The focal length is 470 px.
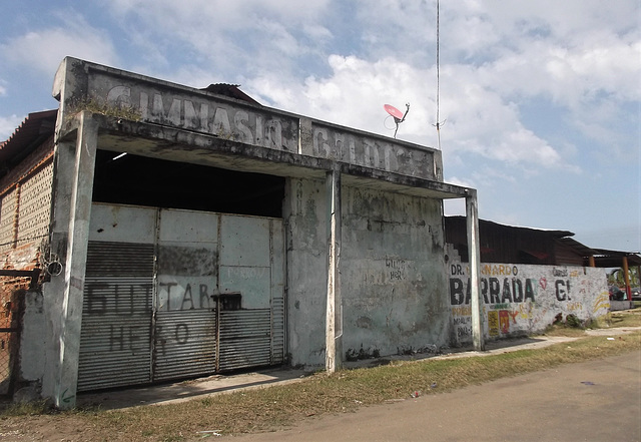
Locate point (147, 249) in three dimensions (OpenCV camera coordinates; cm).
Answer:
(-296, 48, 803)

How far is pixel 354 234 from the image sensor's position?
10.6 m

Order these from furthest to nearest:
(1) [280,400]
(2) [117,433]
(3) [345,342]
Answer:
1. (3) [345,342]
2. (1) [280,400]
3. (2) [117,433]

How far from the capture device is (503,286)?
13914 millimetres

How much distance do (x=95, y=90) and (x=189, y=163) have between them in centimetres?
199

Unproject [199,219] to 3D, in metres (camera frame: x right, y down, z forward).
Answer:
(-2.23, -0.02, 8.66)

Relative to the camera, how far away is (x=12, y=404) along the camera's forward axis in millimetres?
6023

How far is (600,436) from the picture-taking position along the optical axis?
4992 millimetres

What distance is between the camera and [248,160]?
820 centimetres

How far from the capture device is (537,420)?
5547mm

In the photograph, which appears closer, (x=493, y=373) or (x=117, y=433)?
(x=117, y=433)

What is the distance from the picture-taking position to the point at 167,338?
315 inches

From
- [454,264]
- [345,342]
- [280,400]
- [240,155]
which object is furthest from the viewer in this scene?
[454,264]

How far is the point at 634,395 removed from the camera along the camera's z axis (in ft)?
22.3

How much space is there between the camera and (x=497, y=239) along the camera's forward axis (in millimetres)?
18547

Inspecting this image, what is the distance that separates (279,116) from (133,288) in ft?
14.3

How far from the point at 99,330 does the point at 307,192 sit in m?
4.71

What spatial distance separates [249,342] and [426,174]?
637 cm

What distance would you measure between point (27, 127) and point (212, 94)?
3.09m

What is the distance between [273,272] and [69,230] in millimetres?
4038

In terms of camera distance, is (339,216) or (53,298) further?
(339,216)

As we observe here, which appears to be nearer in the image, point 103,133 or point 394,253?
point 103,133

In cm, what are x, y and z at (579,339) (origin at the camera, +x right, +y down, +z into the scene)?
(722, 329, 1309)
